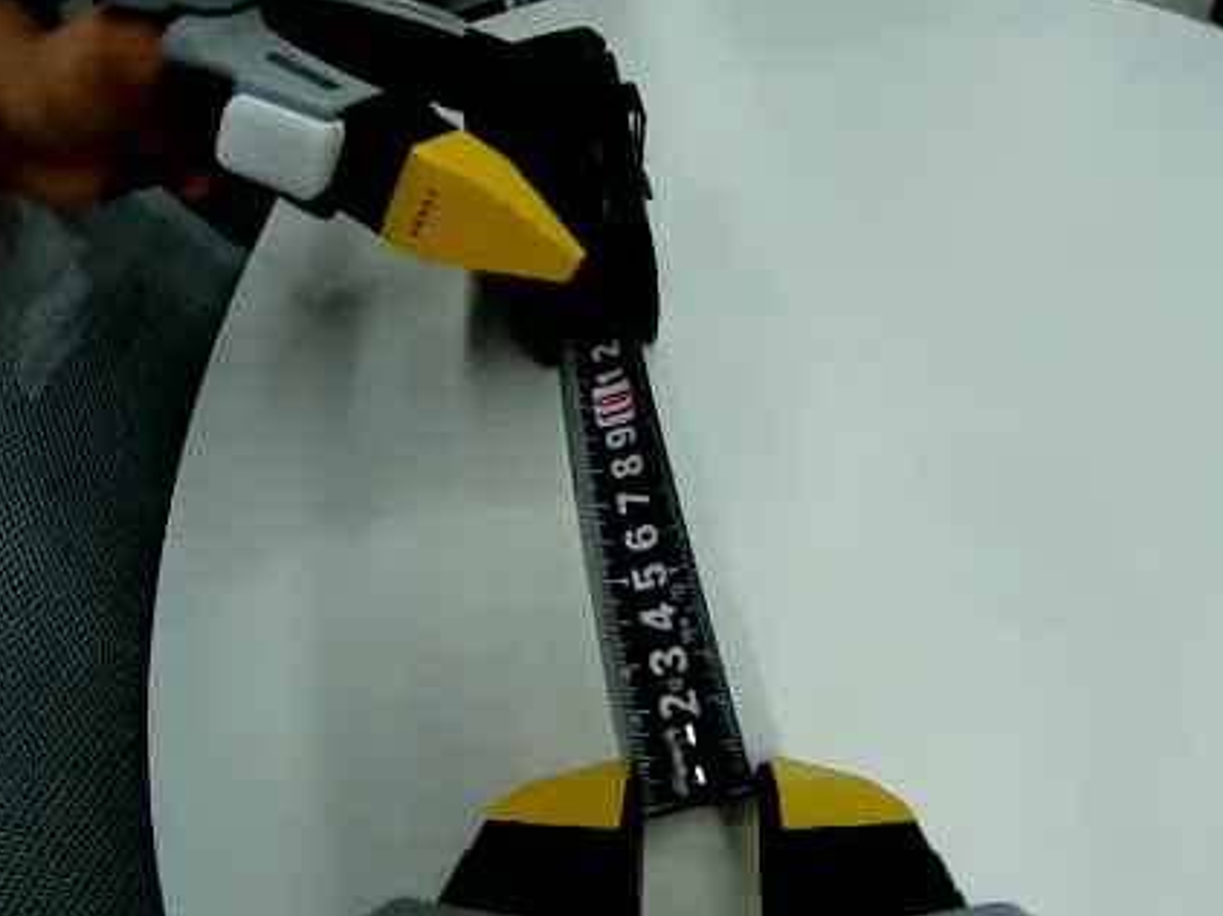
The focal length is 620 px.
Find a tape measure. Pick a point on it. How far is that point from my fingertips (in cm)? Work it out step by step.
Where the fingertips would meet: at (724, 759), depth ≈ 12.5 cm
Tape measure: at (679, 729), depth ≈ 11.9 cm
Forward = object depth - fingertip depth = 11.9 - 12.5 = -0.6 cm
Right of the fingertips ≈ -1.0 cm
Down from the fingertips ≈ -1.0 cm
Distance = √(forward² + right² + down²) = √((-0.6)² + (-1.0)² + (-1.0)²) = 1.5 cm
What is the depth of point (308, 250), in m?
0.24
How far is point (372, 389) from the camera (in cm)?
18.9
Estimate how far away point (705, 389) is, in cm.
17.6
